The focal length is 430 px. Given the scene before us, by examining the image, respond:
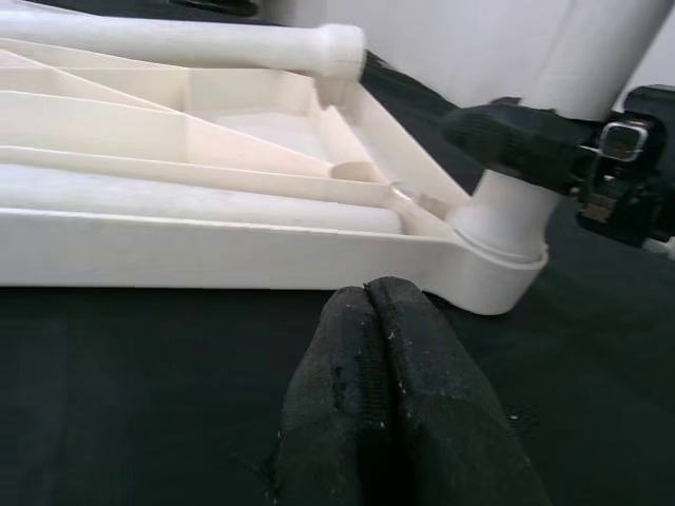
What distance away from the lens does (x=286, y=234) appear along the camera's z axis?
0.197m

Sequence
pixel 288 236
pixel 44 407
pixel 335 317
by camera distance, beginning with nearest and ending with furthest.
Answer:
1. pixel 335 317
2. pixel 44 407
3. pixel 288 236

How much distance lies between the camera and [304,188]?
0.232m

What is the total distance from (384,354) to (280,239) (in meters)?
0.134

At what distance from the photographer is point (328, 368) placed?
66 mm

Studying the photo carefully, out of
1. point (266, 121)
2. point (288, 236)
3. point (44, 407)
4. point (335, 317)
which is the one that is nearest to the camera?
point (335, 317)

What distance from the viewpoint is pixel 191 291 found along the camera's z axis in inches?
8.26

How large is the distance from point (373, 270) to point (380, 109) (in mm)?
225

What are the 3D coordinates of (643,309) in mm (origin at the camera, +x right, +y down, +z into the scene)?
(211, 38, 305)

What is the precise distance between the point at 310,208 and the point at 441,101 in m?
0.528

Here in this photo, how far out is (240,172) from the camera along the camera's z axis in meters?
0.221

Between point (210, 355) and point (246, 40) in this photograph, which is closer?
point (210, 355)

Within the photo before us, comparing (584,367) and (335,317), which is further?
(584,367)

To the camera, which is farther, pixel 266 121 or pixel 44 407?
pixel 266 121

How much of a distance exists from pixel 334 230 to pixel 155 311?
0.088 m

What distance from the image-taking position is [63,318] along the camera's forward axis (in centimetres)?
18.1

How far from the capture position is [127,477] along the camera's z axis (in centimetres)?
14.0

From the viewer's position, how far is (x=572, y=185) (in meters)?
0.181

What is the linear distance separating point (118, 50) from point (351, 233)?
0.309m

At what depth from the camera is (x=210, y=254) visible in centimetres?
19.7

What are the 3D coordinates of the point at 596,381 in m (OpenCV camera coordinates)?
(0.135, 0.067, 0.232)

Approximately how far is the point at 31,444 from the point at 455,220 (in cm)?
20.3

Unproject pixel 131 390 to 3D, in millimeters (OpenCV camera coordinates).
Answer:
(-79, 51, 164)
